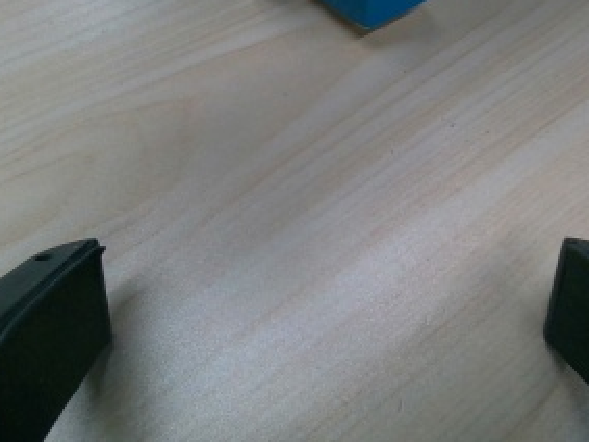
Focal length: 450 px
1. Tell which is farther away: the surface at (x=379, y=138) or the surface at (x=338, y=411).
The surface at (x=379, y=138).
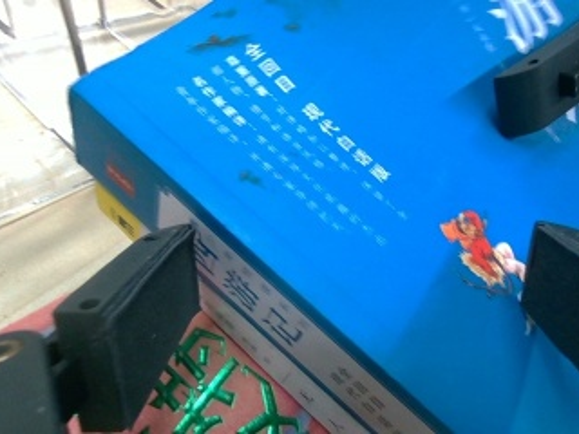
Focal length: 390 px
2. Tell which is farther away: the surface at (x=2, y=221) or the surface at (x=286, y=169).
The surface at (x=2, y=221).
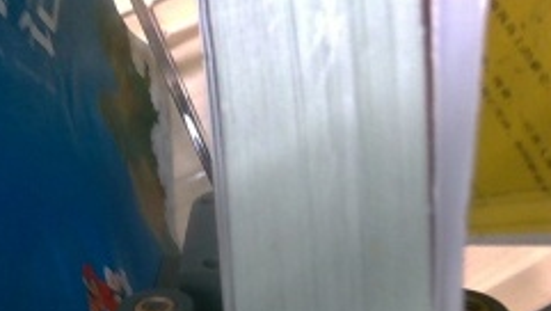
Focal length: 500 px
3. Tell which is farther away: the surface at (x=177, y=136) or the surface at (x=99, y=204).
The surface at (x=177, y=136).
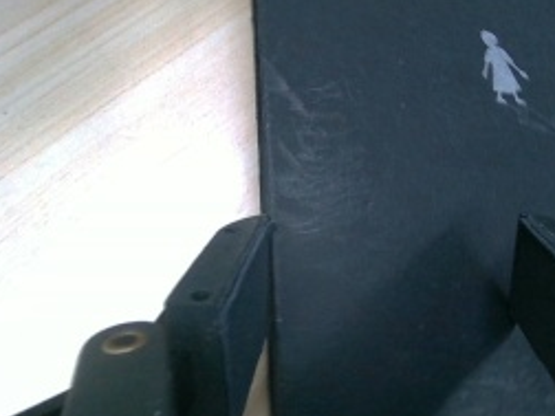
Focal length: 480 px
4. Tell which is farther away: the surface at (x=445, y=201) or the surface at (x=40, y=36).
The surface at (x=40, y=36).
